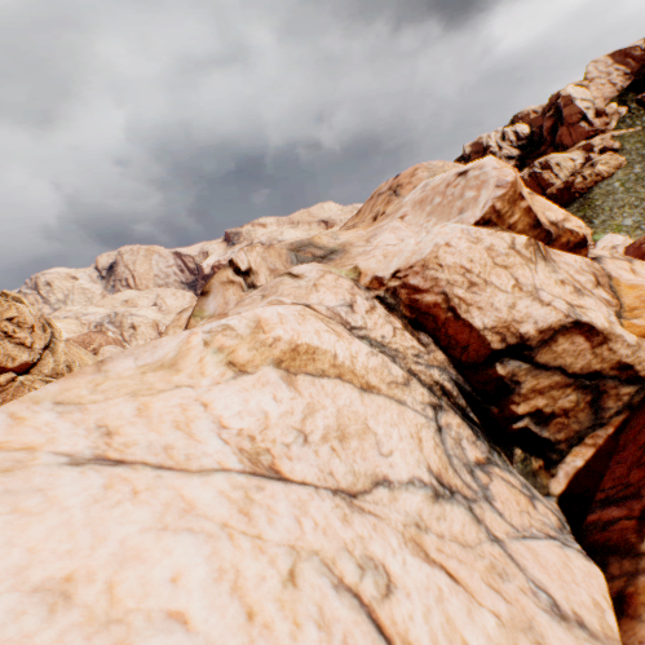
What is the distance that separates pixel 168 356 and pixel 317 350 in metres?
3.38

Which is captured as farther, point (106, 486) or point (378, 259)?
point (378, 259)

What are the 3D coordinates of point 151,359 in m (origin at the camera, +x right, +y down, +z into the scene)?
(-3.42, 0.76, 8.23)

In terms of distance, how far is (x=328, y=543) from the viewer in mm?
5820

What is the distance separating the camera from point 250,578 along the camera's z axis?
4533 millimetres

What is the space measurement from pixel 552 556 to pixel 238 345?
8012 millimetres

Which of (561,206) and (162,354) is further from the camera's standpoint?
(561,206)

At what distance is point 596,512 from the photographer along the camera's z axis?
33.7 feet

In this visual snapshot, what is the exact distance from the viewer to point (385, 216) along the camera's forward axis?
2218 centimetres

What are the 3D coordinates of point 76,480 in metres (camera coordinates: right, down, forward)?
(-2.94, 1.89, 4.88)

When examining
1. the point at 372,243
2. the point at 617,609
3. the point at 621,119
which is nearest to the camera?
the point at 617,609

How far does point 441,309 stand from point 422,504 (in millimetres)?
6645

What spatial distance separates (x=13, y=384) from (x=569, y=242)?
6279 centimetres

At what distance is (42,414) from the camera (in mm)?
5967

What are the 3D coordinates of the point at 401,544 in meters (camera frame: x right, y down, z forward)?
(1.30, 3.68, 6.76)

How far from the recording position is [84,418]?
6228 mm

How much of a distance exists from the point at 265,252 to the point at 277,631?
54.1 feet

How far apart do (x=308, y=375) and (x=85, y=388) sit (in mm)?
4436

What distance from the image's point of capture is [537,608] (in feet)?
22.9

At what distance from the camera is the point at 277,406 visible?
27.6 ft

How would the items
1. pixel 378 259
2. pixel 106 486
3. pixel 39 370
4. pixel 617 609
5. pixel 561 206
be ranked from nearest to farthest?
pixel 106 486 < pixel 617 609 < pixel 378 259 < pixel 39 370 < pixel 561 206

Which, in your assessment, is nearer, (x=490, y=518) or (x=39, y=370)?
(x=490, y=518)

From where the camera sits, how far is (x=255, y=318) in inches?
371
